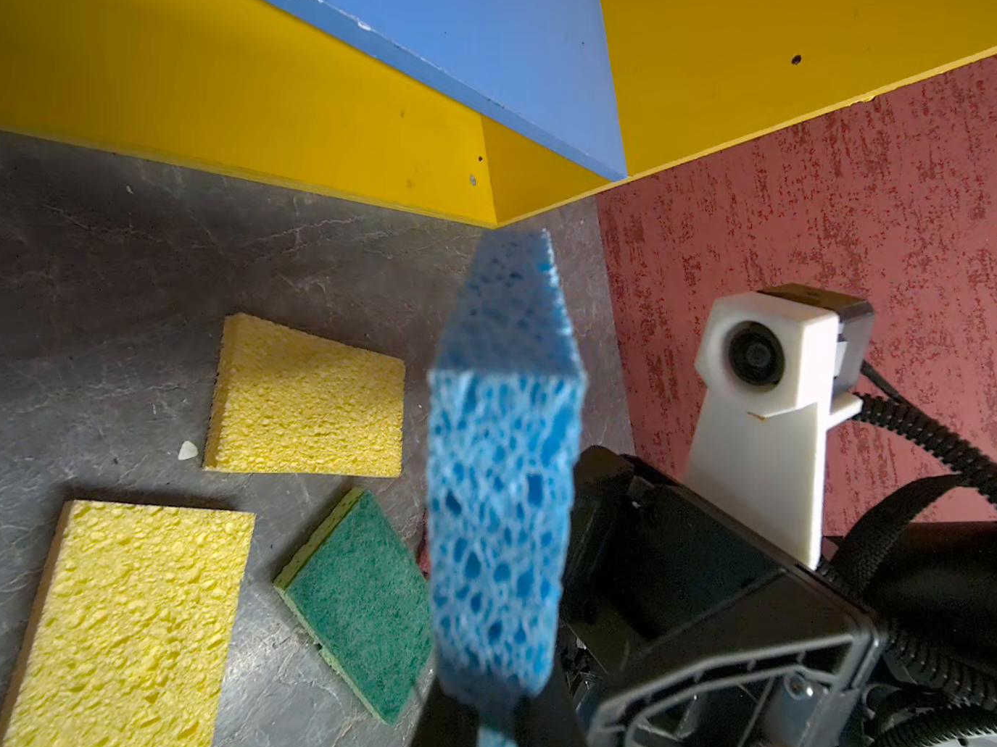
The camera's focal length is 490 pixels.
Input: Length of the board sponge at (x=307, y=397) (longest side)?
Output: 11.8 centimetres
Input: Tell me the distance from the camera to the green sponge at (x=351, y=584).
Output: 28.5 centimetres
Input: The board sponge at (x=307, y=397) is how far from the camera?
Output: 28.2 centimetres
